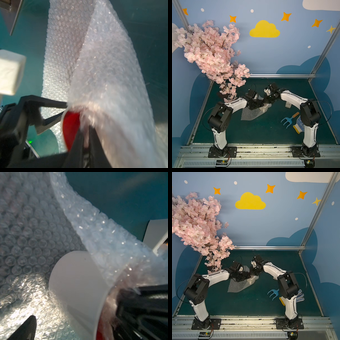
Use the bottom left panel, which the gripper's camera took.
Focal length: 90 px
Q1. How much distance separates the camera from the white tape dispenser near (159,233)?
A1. 23.2 cm

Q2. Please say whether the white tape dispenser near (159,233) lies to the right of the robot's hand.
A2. yes

